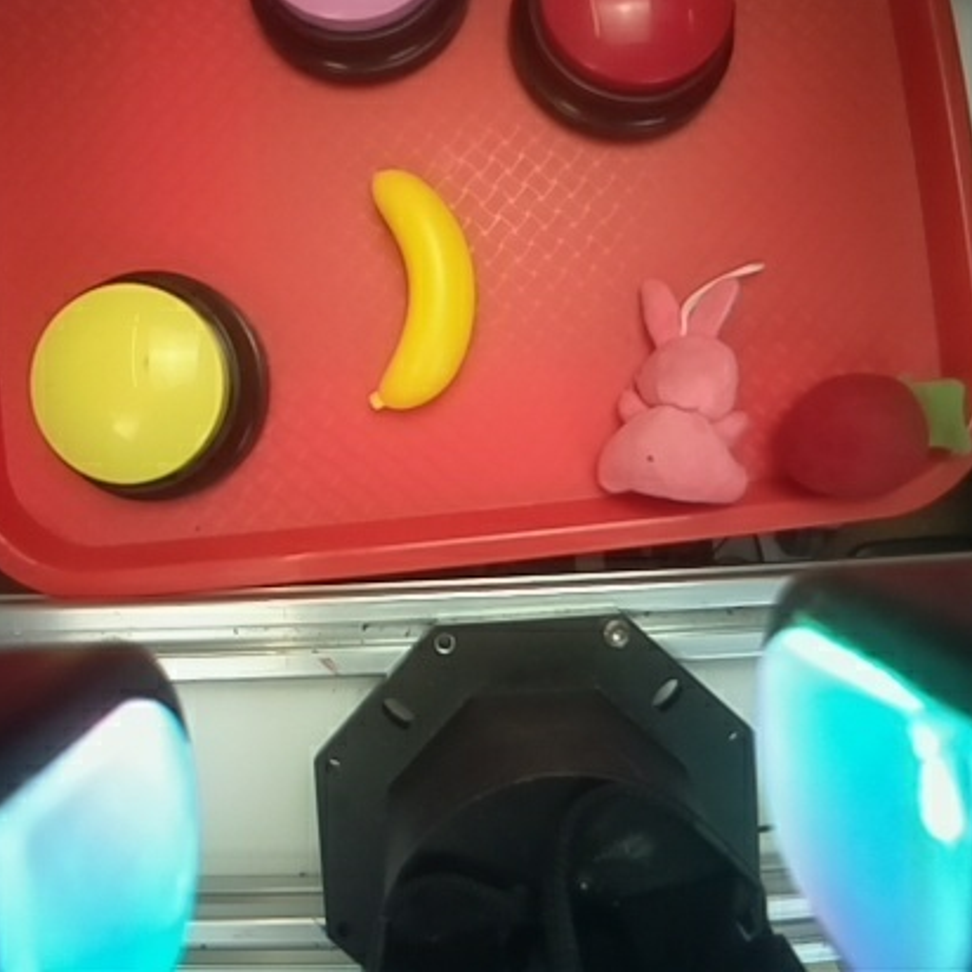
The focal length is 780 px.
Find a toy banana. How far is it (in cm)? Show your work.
Location: (425, 289)
Edge pixels: (424, 405), (426, 183)
Apparent size = √((426 − 424)² + (405 − 183)²) = 222 px
Actual size ≈ 8.1 cm
Depth = focal length × actual size ÷ apparent size = 780 × 8.1 ÷ 222 = 28.5 cm
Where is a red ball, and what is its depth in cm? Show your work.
Location: (852, 435)
Edge pixels: (769, 449), (928, 426)
Apparent size = √((928 − 769)² + (449 − 426)²) = 161 px
Actual size ≈ 5.5 cm
Depth = focal length × actual size ÷ apparent size = 780 × 5.5 ÷ 161 = 26.6 cm
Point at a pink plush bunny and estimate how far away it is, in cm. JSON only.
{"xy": [678, 416], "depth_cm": 27.1}
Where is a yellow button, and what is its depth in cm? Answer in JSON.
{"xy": [135, 383], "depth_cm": 26.5}
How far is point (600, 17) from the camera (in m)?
0.27
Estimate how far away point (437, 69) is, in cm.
30.1
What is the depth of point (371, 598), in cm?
27.5
